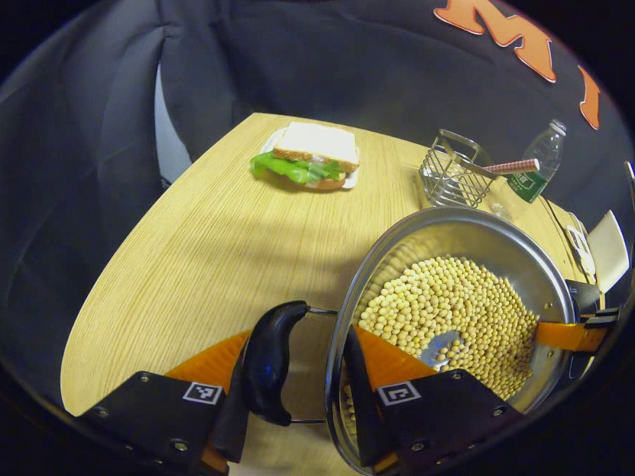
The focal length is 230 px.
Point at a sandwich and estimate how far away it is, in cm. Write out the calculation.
Position in the image: (312, 156)
Opposite edges: (273, 148), (358, 165)
Size in pixels = sqrt((358 - 273)^2 + (165 - 148)^2) = 87 px
Physical size: about 10.2 cm
Distance from the camera = focal length * physical size / size in pixels = 230 * 10.2 / 87 = 27.0 cm
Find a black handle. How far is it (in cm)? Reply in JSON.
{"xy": [266, 359], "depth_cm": 9.6}
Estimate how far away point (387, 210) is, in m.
0.268
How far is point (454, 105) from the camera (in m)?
0.373
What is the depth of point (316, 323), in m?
0.173
